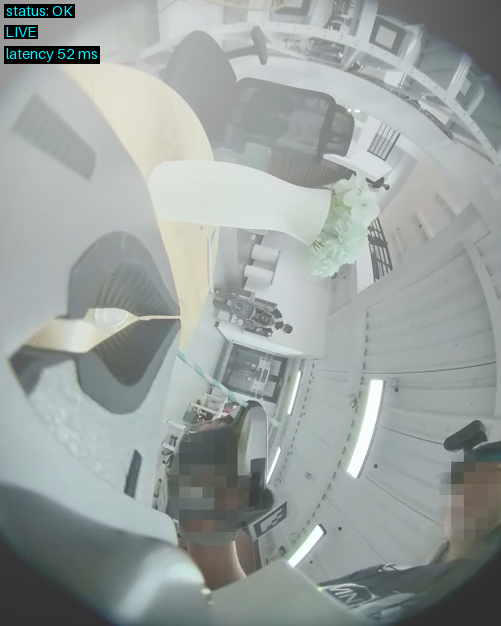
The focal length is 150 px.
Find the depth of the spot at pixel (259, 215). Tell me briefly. Close to 0.17 m.
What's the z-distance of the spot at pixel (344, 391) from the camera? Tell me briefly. Roughly 2.34 m.
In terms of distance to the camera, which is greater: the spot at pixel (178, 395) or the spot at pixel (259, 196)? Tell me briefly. The spot at pixel (178, 395), by depth.
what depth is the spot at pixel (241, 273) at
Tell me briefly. I'd say 3.21 m.
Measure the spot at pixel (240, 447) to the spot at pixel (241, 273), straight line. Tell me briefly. Looks like 3.26 m.
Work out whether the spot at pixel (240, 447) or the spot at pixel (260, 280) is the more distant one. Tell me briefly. That would be the spot at pixel (260, 280).
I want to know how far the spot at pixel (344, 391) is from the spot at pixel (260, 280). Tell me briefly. Straight line: 3.07 m.
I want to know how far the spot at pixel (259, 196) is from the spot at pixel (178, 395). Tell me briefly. roughly 3.25 m
